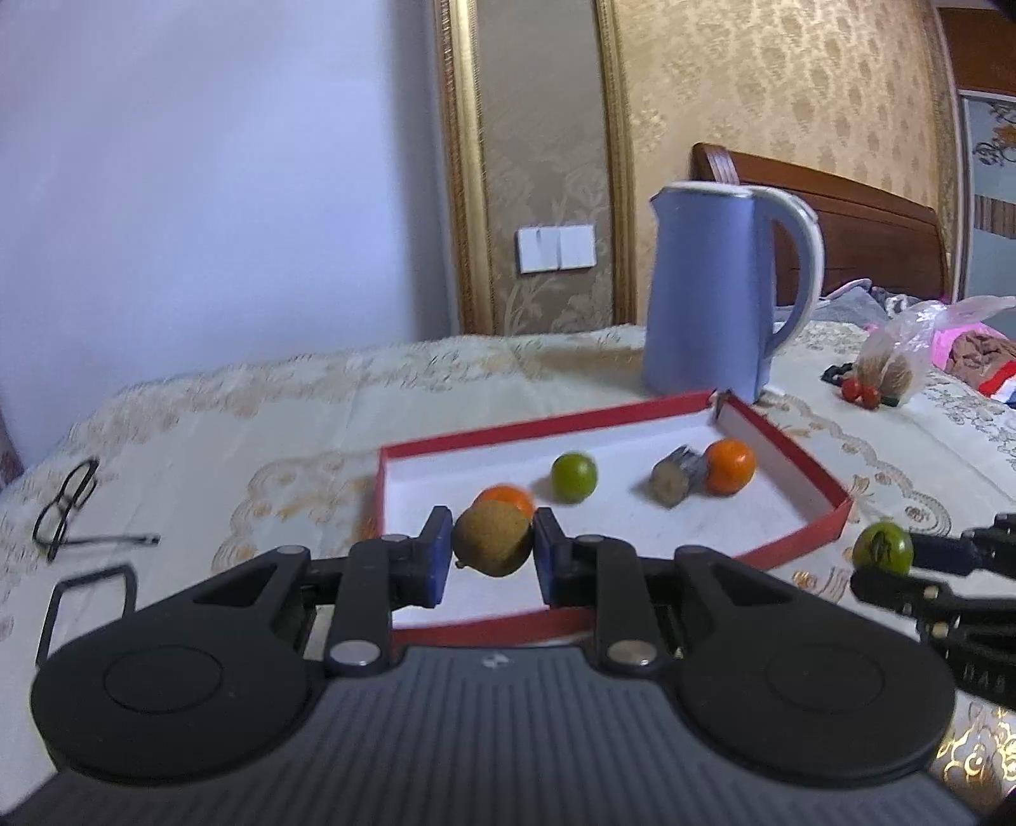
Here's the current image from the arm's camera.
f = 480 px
the green tomato at (573, 474), width
Tell me briefly.
In reality, the green tomato at (573, 474) is 1.3 inches wide.
Quick check: how far is the green tomato at (573, 474) from the blue kettle at (710, 333)? Answer in a sentence.
The distance separating the green tomato at (573, 474) and the blue kettle at (710, 333) is roughly 9.0 inches.
How far does the camera sit from the brown kiwi at (492, 534)? Answer in a sentence.
The range from the camera to the brown kiwi at (492, 534) is 5.0 inches.
